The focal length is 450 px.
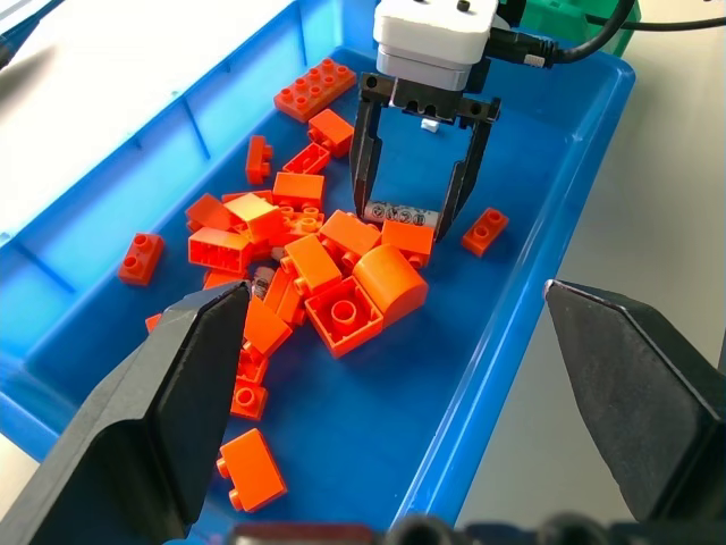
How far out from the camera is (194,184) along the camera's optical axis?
273 mm

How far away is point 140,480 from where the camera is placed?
0.062m

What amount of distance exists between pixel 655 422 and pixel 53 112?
1.269 feet

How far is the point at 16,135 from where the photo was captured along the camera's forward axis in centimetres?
30.1

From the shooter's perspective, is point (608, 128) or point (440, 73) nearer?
point (440, 73)

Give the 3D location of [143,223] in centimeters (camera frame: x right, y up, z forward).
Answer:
(-12.3, 3.2, 25.1)

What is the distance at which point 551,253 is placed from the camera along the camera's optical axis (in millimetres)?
198

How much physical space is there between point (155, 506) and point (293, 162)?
23.2 centimetres

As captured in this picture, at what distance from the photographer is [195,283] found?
0.807 feet

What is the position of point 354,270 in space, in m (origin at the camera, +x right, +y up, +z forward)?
(-0.004, 0.004, 0.225)

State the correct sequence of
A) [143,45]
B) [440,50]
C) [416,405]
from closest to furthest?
[440,50] < [416,405] < [143,45]

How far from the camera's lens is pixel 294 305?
0.223 metres

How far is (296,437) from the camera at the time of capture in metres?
0.207

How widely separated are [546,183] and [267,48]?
0.650 feet

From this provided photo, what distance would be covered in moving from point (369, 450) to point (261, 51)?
0.799ft

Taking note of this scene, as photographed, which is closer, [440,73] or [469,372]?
[440,73]

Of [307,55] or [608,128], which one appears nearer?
[608,128]

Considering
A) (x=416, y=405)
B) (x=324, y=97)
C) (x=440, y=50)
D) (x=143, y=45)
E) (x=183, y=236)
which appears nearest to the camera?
(x=440, y=50)

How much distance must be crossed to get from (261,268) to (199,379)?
6.65 inches

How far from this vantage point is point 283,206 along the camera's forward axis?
0.262 metres

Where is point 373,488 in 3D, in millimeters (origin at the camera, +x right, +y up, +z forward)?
(5, -93, 197)

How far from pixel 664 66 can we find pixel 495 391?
353 millimetres

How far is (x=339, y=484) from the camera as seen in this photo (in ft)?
0.649
